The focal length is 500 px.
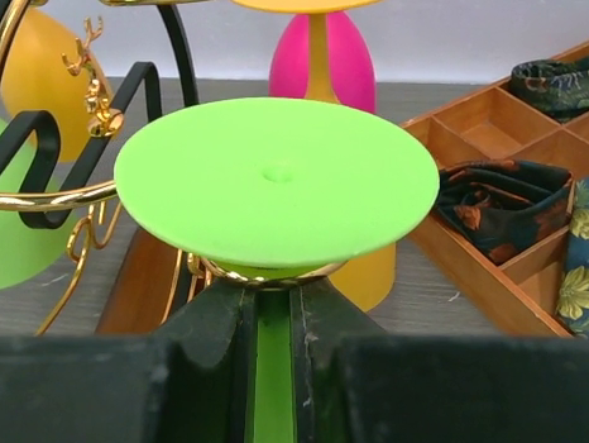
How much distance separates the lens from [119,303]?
0.401 metres

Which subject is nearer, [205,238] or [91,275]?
[205,238]

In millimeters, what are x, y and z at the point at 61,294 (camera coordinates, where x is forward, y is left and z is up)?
(431, 204, -64)

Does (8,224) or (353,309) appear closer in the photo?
(353,309)

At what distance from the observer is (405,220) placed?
10.6cm

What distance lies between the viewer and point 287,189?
0.380 feet

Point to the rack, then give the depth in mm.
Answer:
(140, 281), 412 mm

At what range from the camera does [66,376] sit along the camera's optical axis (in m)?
0.033

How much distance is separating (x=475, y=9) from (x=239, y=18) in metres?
0.281

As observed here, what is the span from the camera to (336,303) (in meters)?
0.097

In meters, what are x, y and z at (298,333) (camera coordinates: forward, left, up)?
(0.083, -0.001, -0.018)

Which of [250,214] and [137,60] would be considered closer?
[250,214]

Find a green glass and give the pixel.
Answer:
[276,190]

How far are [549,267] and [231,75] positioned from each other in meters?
0.458

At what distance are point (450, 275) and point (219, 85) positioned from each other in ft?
1.280

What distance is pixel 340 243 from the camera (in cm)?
10.1

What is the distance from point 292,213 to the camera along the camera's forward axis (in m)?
0.109

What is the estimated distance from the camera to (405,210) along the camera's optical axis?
0.109 meters

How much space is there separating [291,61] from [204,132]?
20.3 centimetres
